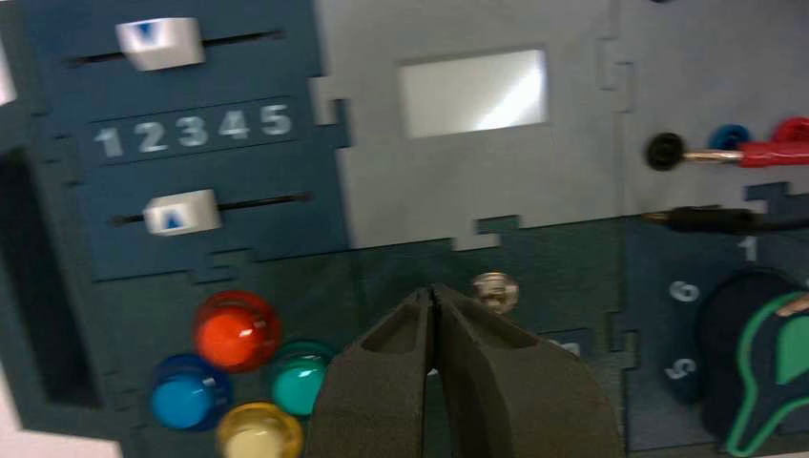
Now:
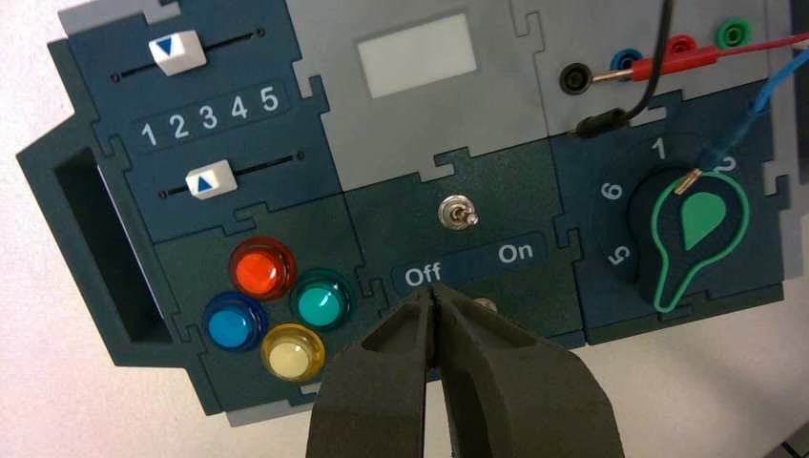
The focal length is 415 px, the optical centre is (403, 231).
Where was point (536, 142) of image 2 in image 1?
[603, 221]
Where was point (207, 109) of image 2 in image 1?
[189, 121]
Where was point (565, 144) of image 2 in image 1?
[638, 228]
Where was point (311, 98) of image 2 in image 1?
[330, 127]
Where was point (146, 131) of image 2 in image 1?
[103, 137]
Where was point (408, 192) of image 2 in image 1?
[436, 260]
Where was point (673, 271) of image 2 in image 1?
[757, 407]
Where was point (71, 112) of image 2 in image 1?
[10, 96]
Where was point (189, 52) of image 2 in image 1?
[180, 44]
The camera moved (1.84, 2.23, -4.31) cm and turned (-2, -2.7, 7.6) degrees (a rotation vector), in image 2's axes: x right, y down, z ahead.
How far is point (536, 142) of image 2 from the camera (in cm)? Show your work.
In image 1: (603, 221)
Lens distortion: small
Corrected for the turn = (603, 221) rotated by (2, 2.7, -7.6) degrees = (624, 178)
Parallax in x = 624 - 536 = 88 px
Pixels from centre = 624 - 403 = 221 px
Depth = (focal length * move right - pixels from centre * move ahead) / parallax = (415 * 1.84 - 221 * (-4.31)) / 88 = (763.6 - (-952.51)) / 88 = 1716.11 / 88 = 19.5 cm
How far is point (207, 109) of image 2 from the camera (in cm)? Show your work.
In image 1: (189, 121)
Lens distortion: small
Corrected for the turn = (189, 121) rotated by (2, 2.7, -7.6) degrees = (198, 136)
Parallax in y = 136 - 109 = 27 px
Pixels from centre = 136 - 231 = -95 px
Depth = (focal length * move down - pixels from centre * move ahead) / parallax = (415 * 2.23 - (-95) * (-4.31)) / 27 = (925.45 - 409.45) / 27 = 516 / 27 = 19.1 cm
